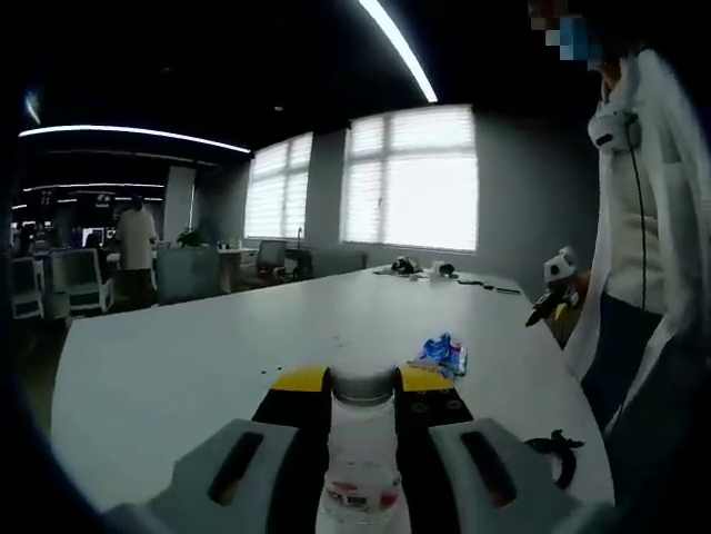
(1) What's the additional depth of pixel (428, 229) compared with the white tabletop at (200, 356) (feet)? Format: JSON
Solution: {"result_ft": 7}
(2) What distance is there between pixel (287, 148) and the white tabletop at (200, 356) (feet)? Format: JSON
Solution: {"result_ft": 13}
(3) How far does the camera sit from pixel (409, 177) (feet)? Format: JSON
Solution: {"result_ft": 9}
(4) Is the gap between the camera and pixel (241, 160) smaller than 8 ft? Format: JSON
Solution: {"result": false}
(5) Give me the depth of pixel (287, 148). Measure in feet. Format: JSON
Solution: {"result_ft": 12}
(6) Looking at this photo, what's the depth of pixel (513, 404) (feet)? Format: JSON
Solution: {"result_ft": 1}
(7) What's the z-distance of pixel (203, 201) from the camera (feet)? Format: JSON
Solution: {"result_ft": 17}
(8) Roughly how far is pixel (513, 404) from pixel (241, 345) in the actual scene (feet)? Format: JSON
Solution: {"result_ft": 2}
